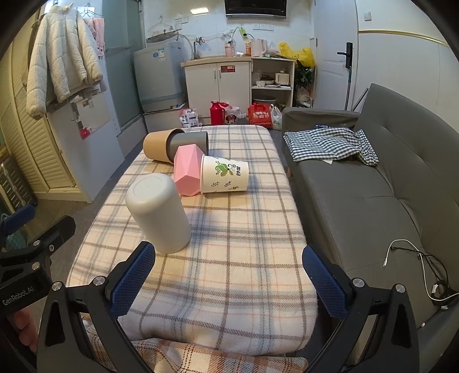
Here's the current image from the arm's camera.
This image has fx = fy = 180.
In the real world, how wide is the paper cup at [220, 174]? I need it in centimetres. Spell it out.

Six centimetres.

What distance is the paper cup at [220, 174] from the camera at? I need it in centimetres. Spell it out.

Twenty-nine centimetres.

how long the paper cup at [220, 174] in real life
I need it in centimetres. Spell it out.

Eight centimetres.

